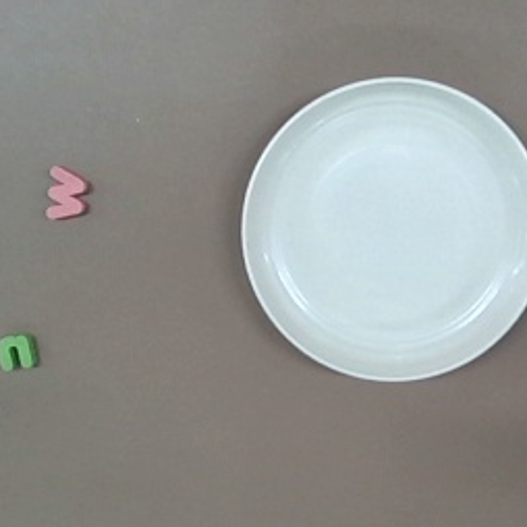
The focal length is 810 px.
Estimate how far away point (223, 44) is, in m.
0.525
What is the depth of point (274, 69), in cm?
52.7
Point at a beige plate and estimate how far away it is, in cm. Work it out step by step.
Location: (397, 227)
Edges: (395, 77), (395, 380)
Size in pixels = 380 − 77 = 303 px
True size ≈ 20.0 cm
Distance = focal length × true size / size in pixels = 810 × 20.0 / 303 = 53.5 cm
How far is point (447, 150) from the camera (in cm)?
52.8
